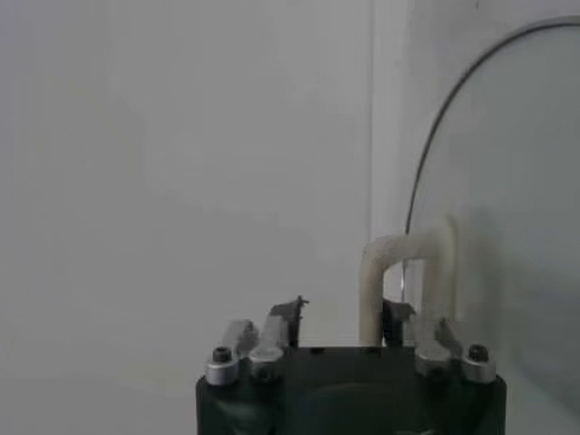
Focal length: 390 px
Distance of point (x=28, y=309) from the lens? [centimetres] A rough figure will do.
Around 49 centimetres
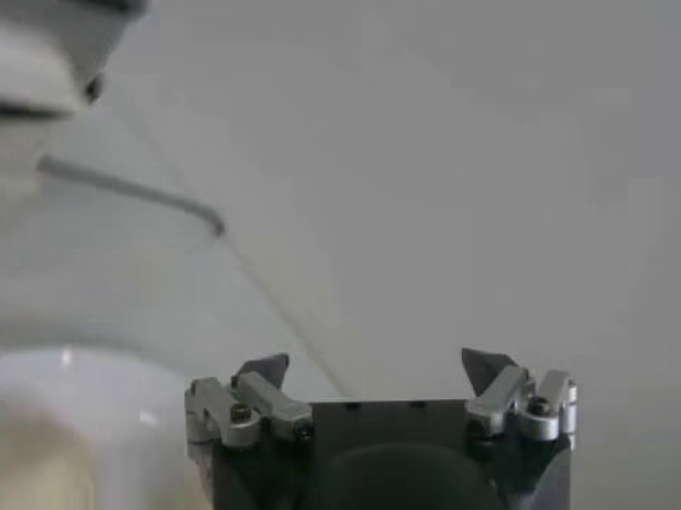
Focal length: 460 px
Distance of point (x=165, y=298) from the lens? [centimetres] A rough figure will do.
Around 49 centimetres
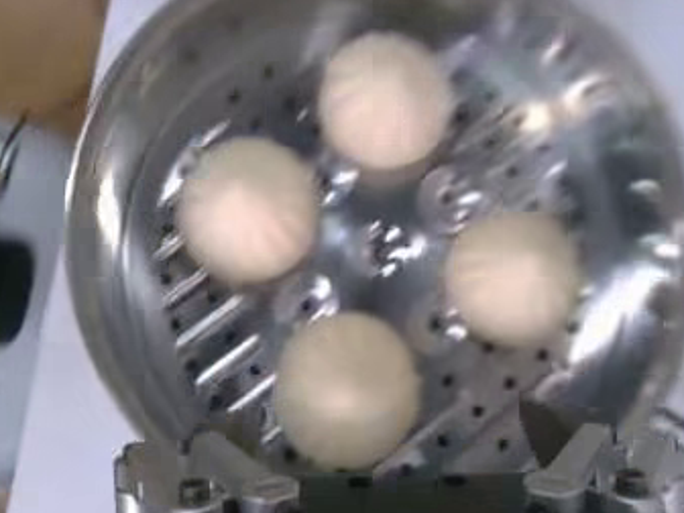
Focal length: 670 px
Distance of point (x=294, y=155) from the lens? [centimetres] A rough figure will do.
Around 37 centimetres
